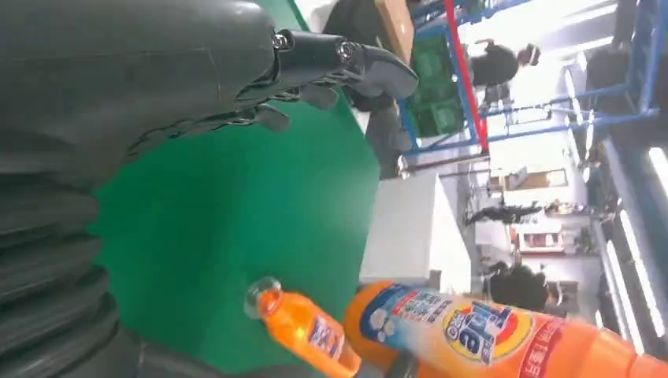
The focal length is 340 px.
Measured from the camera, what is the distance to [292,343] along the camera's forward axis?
53.0 cm
